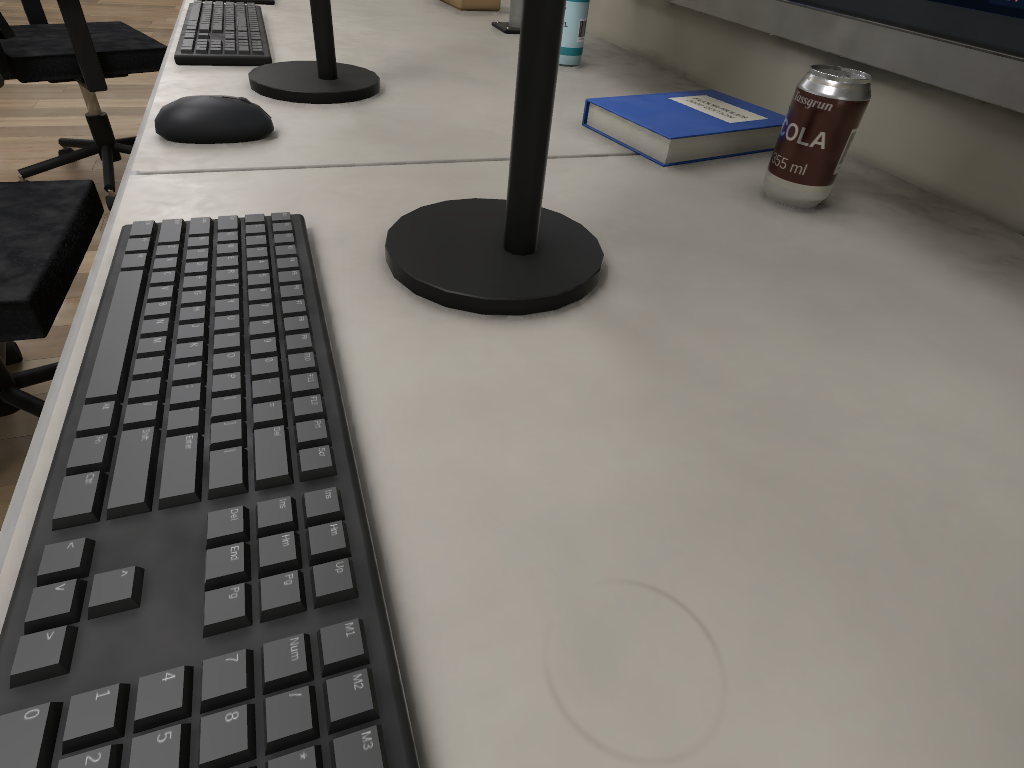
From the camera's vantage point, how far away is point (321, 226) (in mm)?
486

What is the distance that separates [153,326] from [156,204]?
0.717 feet

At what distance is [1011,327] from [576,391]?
1.190 feet

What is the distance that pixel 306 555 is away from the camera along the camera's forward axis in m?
0.235

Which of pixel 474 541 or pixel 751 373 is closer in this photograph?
pixel 474 541

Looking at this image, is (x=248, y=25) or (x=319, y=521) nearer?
(x=319, y=521)

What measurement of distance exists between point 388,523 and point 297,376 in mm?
98

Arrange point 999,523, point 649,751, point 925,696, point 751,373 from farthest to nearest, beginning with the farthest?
1. point 751,373
2. point 999,523
3. point 925,696
4. point 649,751

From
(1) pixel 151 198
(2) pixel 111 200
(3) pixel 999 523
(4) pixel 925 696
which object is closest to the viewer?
(4) pixel 925 696

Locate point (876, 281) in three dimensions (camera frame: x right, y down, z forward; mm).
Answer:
(304, -86, 494)

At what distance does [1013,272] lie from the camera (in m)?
0.530

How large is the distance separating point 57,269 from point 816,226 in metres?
1.106

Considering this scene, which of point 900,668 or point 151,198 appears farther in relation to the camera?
point 151,198

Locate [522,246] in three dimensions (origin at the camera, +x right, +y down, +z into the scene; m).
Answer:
(0.008, -0.103, 0.442)

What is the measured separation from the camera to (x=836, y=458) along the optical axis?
324 mm

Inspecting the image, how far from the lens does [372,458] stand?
0.971 ft

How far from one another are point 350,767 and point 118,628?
0.099 m

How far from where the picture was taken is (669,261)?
0.490 meters

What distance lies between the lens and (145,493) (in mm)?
245

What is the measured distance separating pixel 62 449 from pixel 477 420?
0.631ft

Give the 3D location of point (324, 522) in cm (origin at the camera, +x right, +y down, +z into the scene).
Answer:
(-7.8, 5.8, 24.6)

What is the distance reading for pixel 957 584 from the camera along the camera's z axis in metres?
0.267

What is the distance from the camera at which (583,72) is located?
1.009 meters
